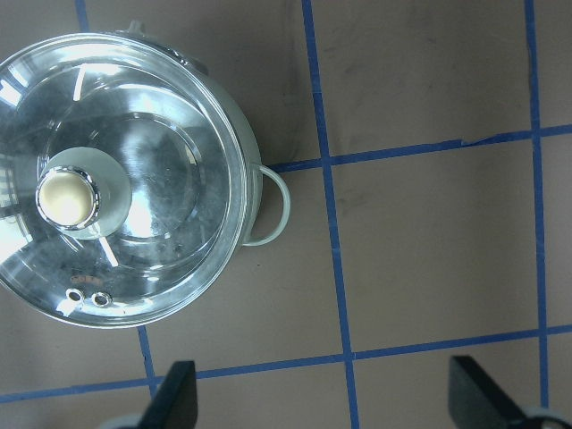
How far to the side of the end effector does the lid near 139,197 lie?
left 14.2 cm
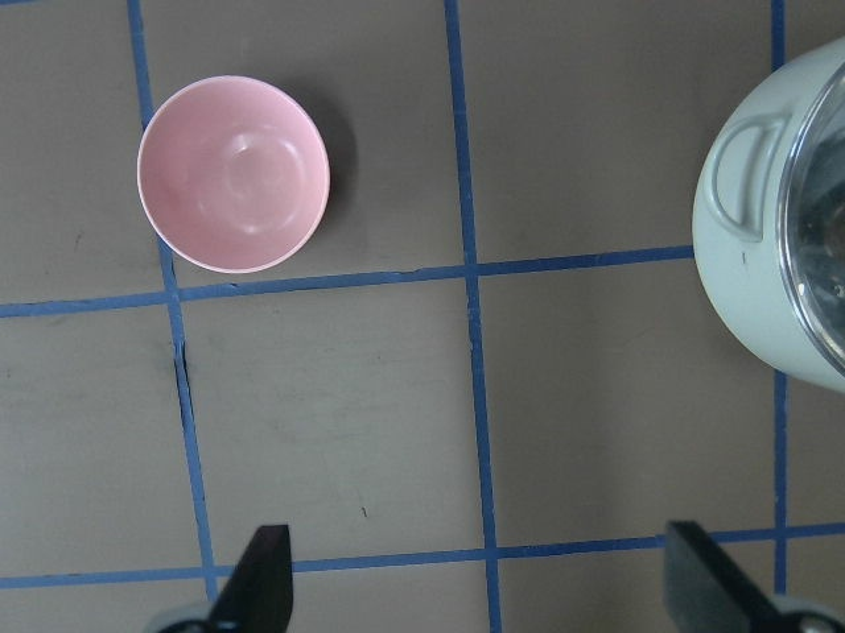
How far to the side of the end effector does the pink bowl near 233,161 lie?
left 16.1 cm
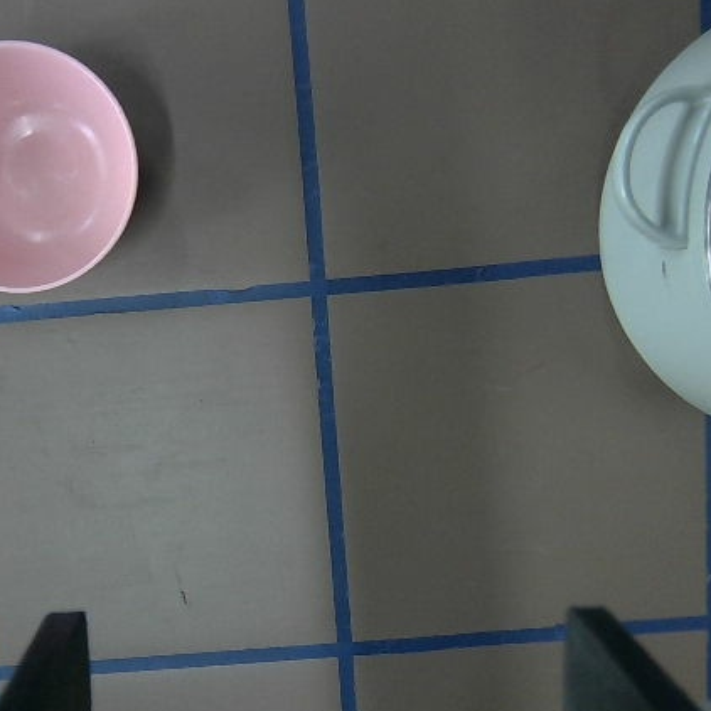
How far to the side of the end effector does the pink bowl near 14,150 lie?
left 16.1 cm
